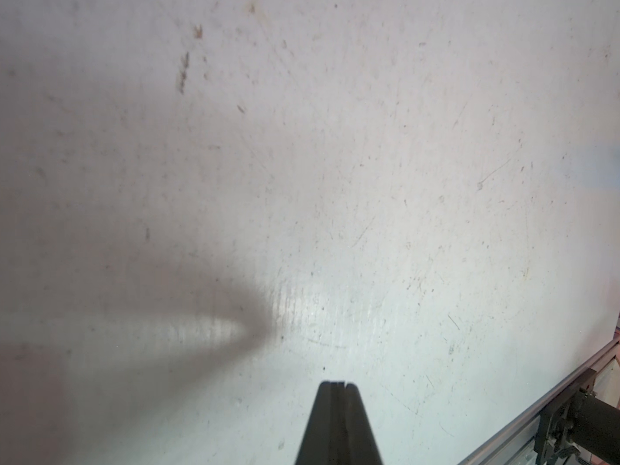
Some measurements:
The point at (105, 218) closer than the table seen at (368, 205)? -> Yes
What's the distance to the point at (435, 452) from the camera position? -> 0.196 m
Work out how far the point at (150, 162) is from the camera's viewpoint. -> 0.083 m
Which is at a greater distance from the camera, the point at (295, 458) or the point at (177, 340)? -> The point at (295, 458)
